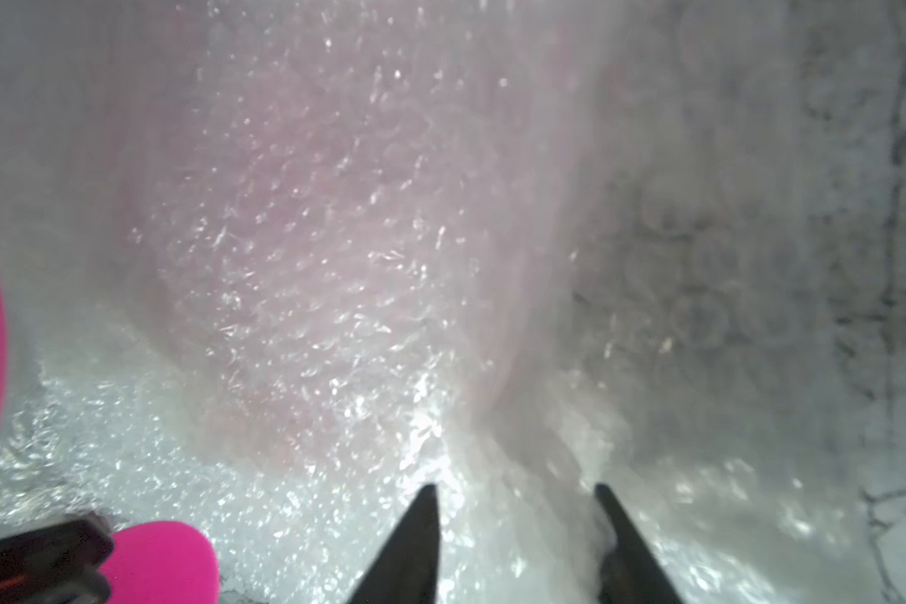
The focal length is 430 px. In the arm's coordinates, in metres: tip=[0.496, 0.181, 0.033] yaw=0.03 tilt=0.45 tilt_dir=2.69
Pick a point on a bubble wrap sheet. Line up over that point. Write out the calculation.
Bubble wrap sheet: pixel (369, 164)
Going straight down, the gripper lands at: (545, 466)
Error right in the picture ≈ -0.051 m
Error up in the picture ≈ 0.070 m
Picture right, in the arm's axes = (cos(yaw), sin(yaw)) = (cos(0.03), sin(0.03)) = (1.000, 0.030)
Picture up, in the arm's axes = (-sin(yaw), cos(yaw)) = (-0.030, 1.000)
Move = error right × picture right + error up × picture up = -0.051 × (1.000, 0.030) + 0.070 × (-0.030, 1.000) = (-0.053, 0.068) m
New position = tip + move = (0.496, 0.181) + (-0.053, 0.068) = (0.443, 0.249) m
Length of the move = √((-0.053)² + 0.068²) = 0.086 m
Already lined up (within 0.02 m)? 0.086 ≥ 0.02, so no
